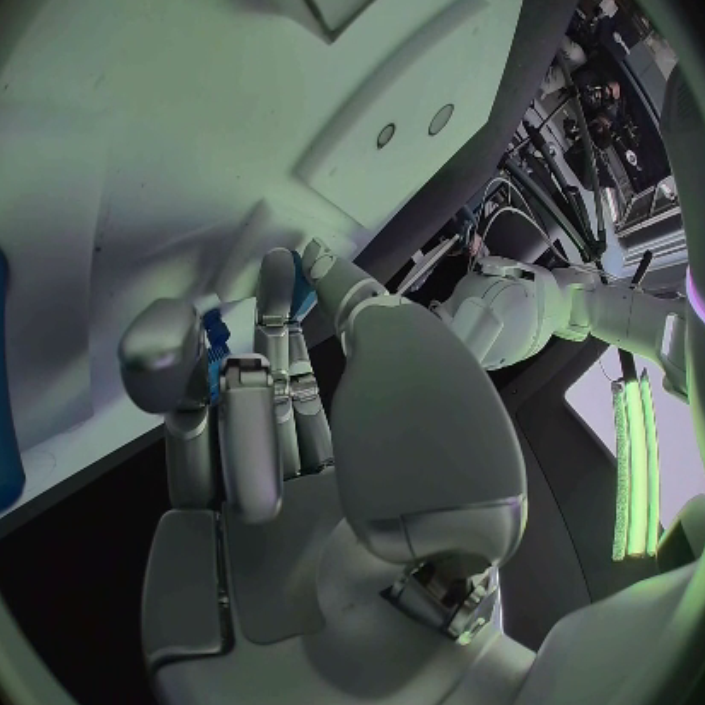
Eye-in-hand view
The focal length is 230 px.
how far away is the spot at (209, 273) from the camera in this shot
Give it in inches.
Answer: 3.7 inches
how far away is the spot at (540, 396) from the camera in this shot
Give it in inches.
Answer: 82.1 inches
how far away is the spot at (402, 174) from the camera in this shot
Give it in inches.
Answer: 5.5 inches
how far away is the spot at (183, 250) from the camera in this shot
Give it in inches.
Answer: 2.7 inches
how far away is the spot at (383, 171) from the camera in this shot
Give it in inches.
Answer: 4.7 inches
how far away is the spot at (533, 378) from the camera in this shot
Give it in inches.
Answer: 95.2 inches
